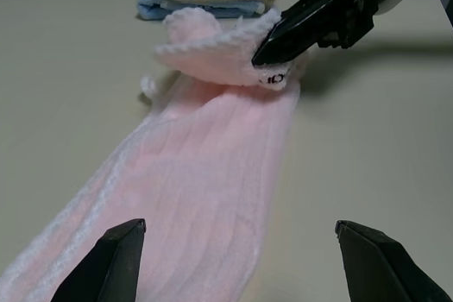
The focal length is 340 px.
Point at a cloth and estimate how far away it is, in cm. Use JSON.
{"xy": [154, 8], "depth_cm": 47.5}
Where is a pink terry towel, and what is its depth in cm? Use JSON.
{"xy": [194, 172], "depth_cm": 24.0}
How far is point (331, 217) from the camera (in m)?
0.220
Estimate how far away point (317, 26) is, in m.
0.268
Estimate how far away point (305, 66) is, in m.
0.348
